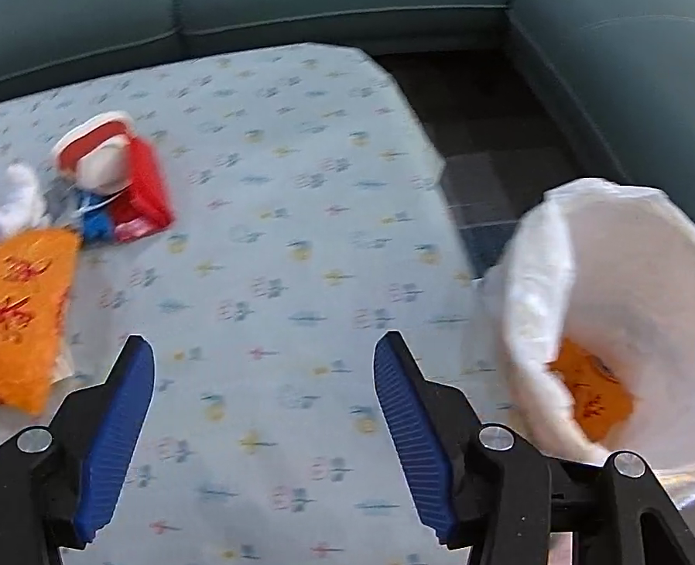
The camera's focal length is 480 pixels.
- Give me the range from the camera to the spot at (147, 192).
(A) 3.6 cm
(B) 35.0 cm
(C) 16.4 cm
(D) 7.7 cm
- (B)
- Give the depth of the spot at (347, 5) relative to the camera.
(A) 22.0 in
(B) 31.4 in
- (B)
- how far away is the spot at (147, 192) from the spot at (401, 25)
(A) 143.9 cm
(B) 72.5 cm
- (B)
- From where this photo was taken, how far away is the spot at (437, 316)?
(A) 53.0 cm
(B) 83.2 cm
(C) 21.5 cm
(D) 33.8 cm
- (D)
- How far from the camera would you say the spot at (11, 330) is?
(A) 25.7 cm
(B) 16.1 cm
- (A)
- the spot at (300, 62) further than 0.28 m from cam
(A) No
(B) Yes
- (B)
